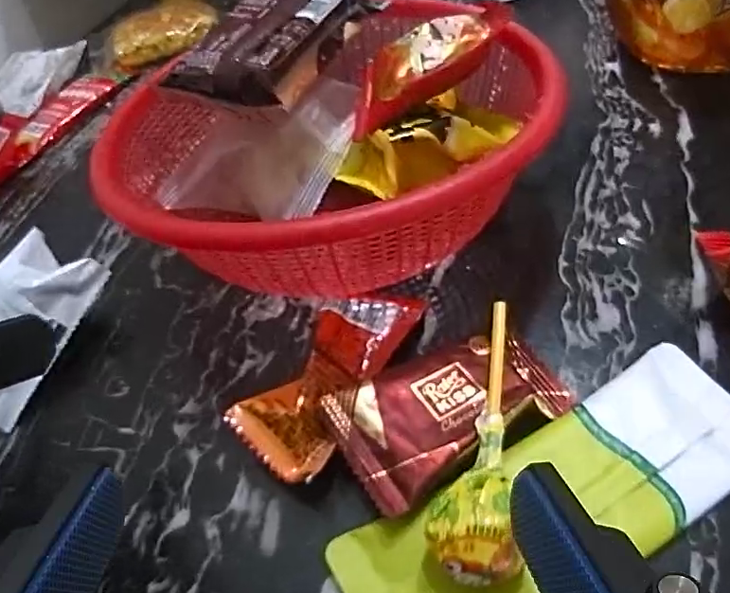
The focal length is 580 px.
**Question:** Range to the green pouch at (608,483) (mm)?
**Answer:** 143 millimetres.

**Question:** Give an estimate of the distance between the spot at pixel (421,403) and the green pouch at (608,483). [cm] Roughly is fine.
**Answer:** Roughly 6 centimetres.

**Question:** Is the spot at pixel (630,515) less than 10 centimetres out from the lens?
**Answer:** no

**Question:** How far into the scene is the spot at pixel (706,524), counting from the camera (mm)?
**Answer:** Roughly 137 millimetres from the viewpoint.

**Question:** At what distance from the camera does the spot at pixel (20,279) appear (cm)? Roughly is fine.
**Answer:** Maybe 20 centimetres.

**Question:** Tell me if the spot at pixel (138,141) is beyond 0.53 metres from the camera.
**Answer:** no

